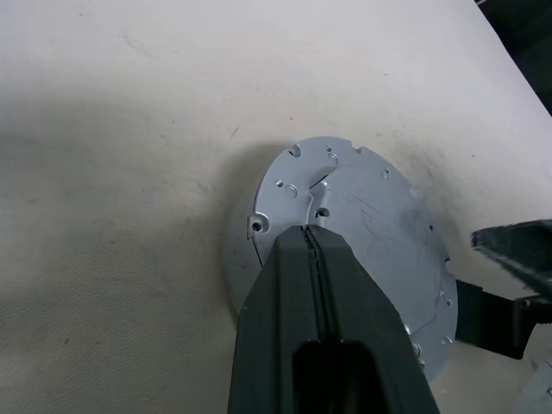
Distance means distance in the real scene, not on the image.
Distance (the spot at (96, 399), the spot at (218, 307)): 4.4 centimeters
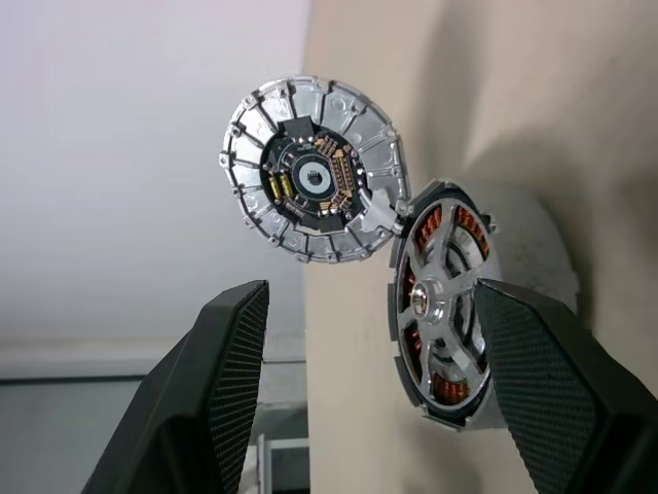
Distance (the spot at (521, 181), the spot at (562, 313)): 8.4 centimeters
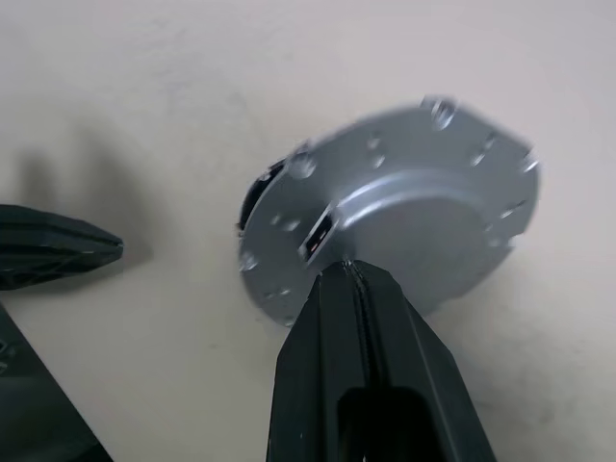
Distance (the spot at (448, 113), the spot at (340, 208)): 3.3 centimeters
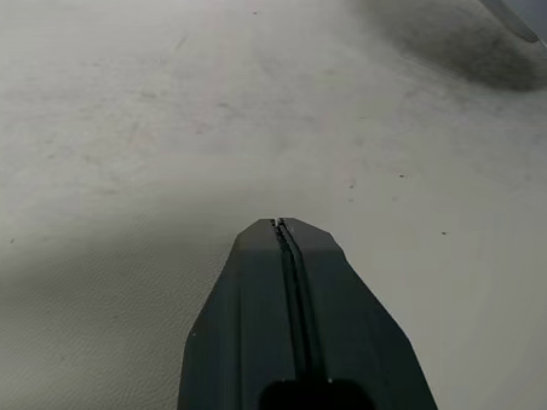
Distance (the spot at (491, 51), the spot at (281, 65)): 9.7 centimeters
